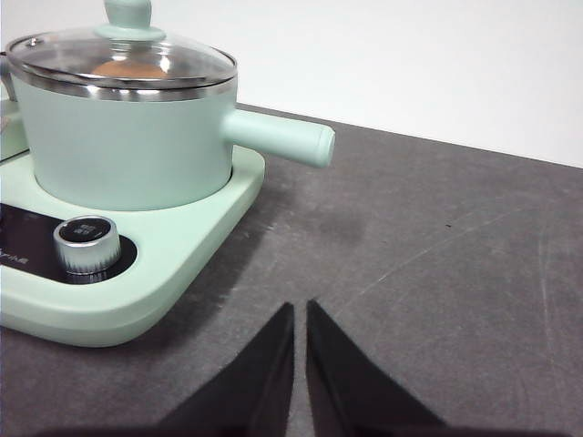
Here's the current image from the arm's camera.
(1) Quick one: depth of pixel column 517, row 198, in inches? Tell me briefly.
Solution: About 20.9 inches from the camera.
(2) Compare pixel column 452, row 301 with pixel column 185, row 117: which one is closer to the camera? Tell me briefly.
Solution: Should be pixel column 185, row 117.
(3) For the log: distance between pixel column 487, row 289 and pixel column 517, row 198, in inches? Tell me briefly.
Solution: That's roughly 9.0 inches.
